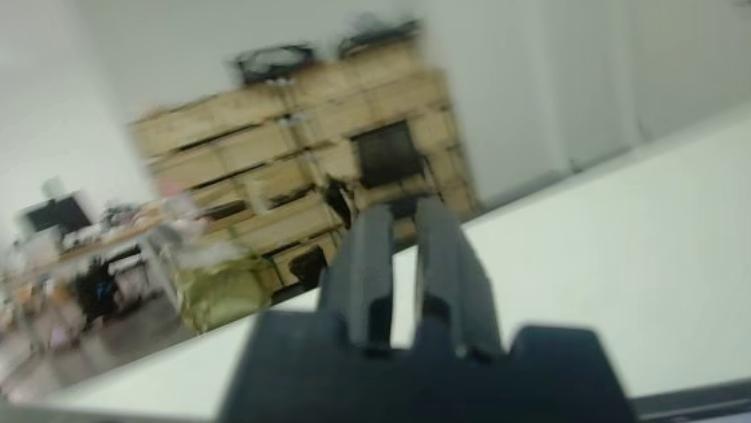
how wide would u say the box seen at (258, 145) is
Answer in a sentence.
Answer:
It's about 21 cm across.
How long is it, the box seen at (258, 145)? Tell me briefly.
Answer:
Around 46 cm, longest side.
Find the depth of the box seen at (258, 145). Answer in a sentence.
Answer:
The box seen at (258, 145) sits about 249 cm away.
